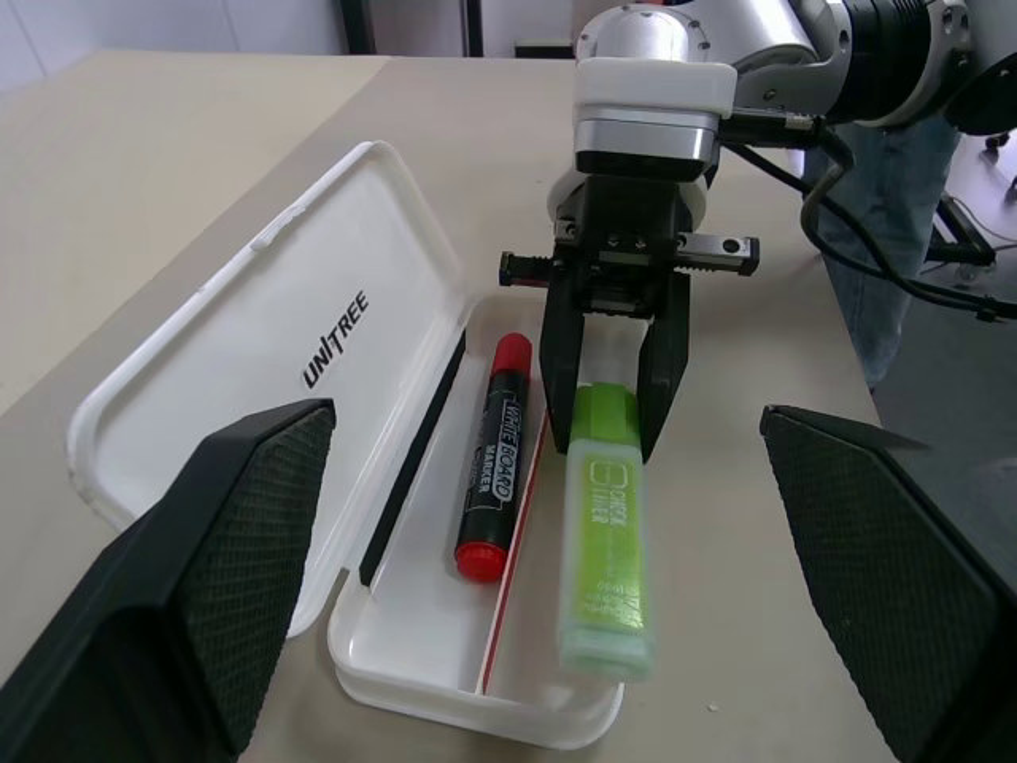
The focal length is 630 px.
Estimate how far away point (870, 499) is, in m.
0.07
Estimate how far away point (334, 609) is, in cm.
20.1
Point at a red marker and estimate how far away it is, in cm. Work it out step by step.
Position in the image: (490, 461)
Opposite edges: (473, 453), (520, 462)
Apparent size = √((520 - 473)² + (462 - 453)²) = 48 px
True size ≈ 1.8 cm
Distance = focal length · true size / apparent size = 630 · 1.8 / 48 = 23.6 cm
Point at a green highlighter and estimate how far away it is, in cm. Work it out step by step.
Position in the image: (604, 530)
Opposite edges: (564, 532), (644, 532)
Apparent size = 644 - 564 = 80 px
True size ≈ 2.4 cm
Distance = focal length · true size / apparent size = 630 · 2.4 / 80 = 18.9 cm
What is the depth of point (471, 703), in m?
0.18
